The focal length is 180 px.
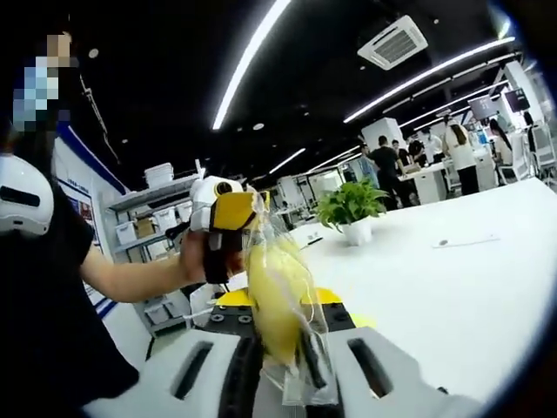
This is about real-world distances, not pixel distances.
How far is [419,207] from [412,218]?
183mm

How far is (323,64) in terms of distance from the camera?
6.897 ft

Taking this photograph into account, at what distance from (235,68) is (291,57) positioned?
2.925ft

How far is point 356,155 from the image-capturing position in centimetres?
574.1

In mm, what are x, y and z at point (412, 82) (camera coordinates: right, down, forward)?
(2765, -2578, 2405)

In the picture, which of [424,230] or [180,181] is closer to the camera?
[424,230]

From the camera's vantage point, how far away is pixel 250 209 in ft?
0.423

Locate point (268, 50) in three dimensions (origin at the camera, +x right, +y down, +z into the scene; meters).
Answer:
(-0.139, -1.909, 1.665)

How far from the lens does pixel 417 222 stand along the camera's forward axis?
29.15 inches

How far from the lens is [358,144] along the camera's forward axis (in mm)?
5601

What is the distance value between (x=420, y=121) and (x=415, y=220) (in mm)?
6443

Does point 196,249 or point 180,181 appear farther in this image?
point 180,181

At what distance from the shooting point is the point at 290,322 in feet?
0.230

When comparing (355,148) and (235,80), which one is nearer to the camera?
(235,80)

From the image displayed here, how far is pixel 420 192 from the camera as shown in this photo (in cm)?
250.0

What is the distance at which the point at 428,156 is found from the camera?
3113 mm

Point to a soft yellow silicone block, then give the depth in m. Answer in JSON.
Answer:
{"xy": [274, 300], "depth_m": 0.074}

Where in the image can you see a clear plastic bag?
[300,348]

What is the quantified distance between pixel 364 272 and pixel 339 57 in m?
2.887
